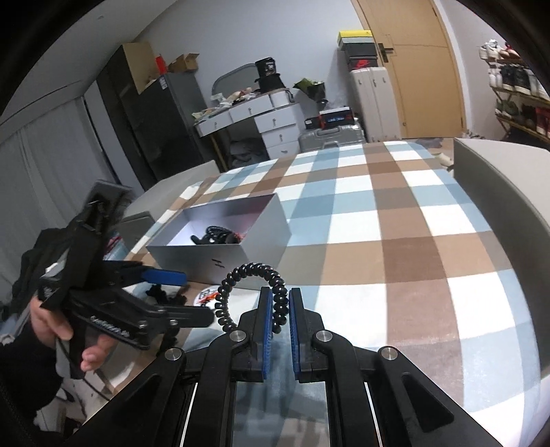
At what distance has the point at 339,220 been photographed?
0.28 meters

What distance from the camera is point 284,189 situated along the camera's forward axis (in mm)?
416

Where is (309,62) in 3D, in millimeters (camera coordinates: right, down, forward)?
(271, -1669, 1470)

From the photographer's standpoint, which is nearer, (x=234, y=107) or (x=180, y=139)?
(x=234, y=107)

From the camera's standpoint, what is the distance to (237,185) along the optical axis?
537mm

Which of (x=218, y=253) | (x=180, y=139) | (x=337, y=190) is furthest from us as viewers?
(x=180, y=139)

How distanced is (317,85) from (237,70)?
865 millimetres

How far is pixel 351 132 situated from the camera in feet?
4.11

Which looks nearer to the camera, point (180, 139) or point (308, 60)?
point (308, 60)

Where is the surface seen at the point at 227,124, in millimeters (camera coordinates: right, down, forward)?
(-484, -1024, 1659)

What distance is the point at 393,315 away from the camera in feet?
0.49

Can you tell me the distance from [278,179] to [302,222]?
20.8 cm

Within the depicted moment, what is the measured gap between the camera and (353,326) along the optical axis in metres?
0.15

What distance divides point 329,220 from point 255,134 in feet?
6.92

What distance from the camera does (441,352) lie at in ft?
0.35

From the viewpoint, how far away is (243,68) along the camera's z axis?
5.218ft

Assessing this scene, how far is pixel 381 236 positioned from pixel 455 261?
0.303ft

